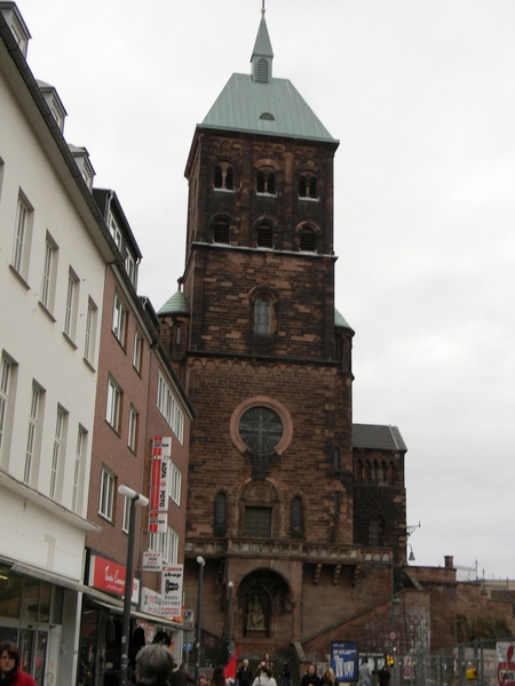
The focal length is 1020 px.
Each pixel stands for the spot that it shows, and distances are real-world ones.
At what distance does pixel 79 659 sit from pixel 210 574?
91.7 ft

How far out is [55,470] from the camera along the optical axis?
68.4 ft

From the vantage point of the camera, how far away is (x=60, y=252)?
20719 millimetres

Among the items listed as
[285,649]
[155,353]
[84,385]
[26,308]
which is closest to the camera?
[26,308]

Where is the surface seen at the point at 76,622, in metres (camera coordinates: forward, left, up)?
(21.44, 3.83, -5.90)

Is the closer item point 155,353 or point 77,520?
point 77,520

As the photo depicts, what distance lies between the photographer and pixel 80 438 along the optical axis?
22.9 meters

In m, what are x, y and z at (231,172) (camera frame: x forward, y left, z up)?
(59.44, 1.51, 10.01)

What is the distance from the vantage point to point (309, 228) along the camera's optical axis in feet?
193

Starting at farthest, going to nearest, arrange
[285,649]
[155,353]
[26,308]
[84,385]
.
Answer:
[285,649] > [155,353] > [84,385] > [26,308]

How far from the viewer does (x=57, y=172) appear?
20312mm

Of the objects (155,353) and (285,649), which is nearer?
(155,353)

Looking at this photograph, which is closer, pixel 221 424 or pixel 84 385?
pixel 84 385

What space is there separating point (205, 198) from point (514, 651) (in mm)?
47263

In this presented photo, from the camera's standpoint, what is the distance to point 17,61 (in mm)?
16141

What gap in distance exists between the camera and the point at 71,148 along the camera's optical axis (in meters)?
25.1

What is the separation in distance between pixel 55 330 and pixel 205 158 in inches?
1574

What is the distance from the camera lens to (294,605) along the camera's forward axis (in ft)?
161

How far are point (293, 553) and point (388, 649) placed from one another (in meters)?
6.71

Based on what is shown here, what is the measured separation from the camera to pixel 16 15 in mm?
19922

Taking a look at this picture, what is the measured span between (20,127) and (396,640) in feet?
115

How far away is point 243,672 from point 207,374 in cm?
2927

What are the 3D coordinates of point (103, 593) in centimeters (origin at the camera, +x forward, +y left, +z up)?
(2367, 359, -585)
